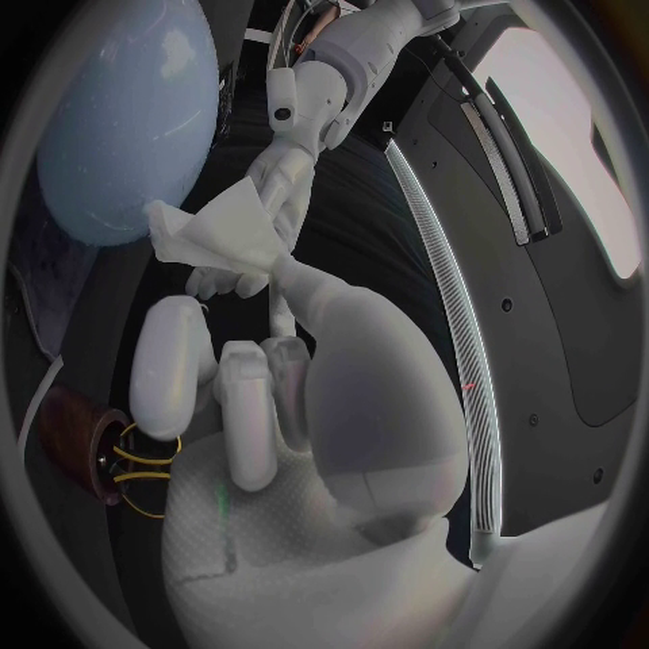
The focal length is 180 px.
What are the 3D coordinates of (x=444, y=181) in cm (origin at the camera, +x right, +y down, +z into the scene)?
(130.4, -119.5, 142.0)

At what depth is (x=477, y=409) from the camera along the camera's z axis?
0.90 metres

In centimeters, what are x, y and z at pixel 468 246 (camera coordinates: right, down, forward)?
(123.8, -51.6, 116.4)

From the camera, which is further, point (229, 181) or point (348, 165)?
point (348, 165)

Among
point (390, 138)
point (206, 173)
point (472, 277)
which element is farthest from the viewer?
point (390, 138)

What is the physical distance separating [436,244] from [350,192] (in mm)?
897

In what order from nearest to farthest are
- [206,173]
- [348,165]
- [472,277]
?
[206,173] → [472,277] → [348,165]

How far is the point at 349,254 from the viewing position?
3.343ft

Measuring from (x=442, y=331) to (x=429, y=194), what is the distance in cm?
130.4

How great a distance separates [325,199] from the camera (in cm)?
112.5

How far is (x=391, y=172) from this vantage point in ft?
6.85

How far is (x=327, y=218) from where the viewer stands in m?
1.06

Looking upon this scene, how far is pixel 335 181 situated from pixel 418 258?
86.9cm

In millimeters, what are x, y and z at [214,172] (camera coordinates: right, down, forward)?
(-620, -716, 821)

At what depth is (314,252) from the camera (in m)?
0.91

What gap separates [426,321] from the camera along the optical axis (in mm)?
1134

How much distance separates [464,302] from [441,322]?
0.768 ft

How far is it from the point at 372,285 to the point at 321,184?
2.388 feet

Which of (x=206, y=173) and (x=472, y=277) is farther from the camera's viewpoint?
(x=472, y=277)

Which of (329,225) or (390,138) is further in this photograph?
(390,138)

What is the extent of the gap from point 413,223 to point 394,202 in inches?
10.68

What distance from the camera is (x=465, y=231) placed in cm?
119.2

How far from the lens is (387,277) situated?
1098 millimetres
